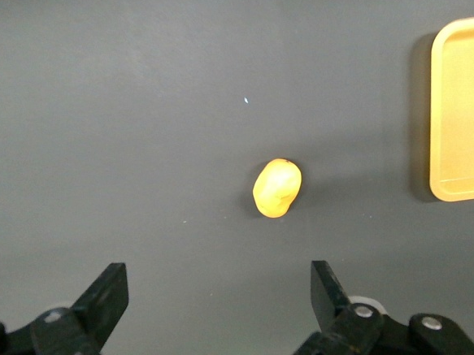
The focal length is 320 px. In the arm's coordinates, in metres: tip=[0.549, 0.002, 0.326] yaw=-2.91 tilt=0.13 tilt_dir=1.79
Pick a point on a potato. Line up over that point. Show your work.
Potato: at (278, 183)
Spot straight below the gripper: (233, 158)
Gap right in the image ≈ 0.063 m
Gap up in the image ≈ -0.027 m
Image right, in the arm's axes = (cos(yaw), sin(yaw)) = (cos(-2.91), sin(-2.91)) = (-0.973, -0.230)
Image up, in the arm's axes = (-sin(yaw), cos(yaw)) = (0.230, -0.973)
Move = gap right × image right + gap up × image up = 0.063 × (-0.973, -0.230) + (-0.027) × (0.230, -0.973) = (-0.068, 0.012) m
Goal = tip + move = (0.549, 0.002) + (-0.068, 0.012) = (0.481, 0.014) m
Distance to move = √((-0.068)² + 0.012²) = 0.069 m
Lined up before moving (within 0.02 m)? 0.069 ≥ 0.02, so no
